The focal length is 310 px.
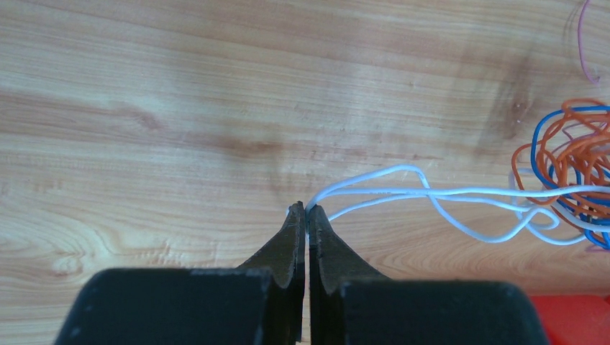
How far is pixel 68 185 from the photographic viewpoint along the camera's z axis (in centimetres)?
15.5

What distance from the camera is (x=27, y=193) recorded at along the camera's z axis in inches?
6.01

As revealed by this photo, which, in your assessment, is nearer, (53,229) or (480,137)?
(53,229)

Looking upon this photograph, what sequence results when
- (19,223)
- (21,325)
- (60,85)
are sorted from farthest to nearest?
(21,325) → (19,223) → (60,85)

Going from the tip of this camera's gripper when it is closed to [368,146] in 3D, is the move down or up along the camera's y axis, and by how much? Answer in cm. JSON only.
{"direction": "up", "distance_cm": 3.4}

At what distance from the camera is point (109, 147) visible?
0.15 m

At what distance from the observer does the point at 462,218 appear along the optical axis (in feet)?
0.73

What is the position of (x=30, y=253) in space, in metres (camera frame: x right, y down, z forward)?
(-0.152, 0.043, 0.167)

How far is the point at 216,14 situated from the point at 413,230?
177 mm

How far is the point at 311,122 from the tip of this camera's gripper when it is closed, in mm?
48

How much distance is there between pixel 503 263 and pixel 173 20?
28.7 centimetres

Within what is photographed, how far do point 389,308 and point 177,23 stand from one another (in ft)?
0.47

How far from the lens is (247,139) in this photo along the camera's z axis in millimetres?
163

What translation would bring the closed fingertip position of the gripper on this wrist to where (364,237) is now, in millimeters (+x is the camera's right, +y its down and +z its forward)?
(38, 25, 61)

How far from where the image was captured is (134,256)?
0.18 metres

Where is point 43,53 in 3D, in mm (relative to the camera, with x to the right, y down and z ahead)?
(-112, -51, 128)

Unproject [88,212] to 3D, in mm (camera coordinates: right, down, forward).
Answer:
(-118, 20, 163)

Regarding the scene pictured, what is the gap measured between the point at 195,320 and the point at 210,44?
0.445 feet

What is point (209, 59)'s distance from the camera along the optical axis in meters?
0.14

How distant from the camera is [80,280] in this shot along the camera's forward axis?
0.18 m

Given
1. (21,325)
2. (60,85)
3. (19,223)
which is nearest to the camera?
(60,85)

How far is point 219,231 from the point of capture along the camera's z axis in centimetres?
18.5

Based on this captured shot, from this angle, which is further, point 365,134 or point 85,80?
point 365,134

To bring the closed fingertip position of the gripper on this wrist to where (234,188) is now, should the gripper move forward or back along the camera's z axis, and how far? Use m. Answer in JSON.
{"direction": "forward", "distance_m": 0.025}

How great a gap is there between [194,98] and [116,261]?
0.360 ft

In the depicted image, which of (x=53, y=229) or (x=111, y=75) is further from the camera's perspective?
(x=53, y=229)

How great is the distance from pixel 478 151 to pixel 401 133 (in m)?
0.06
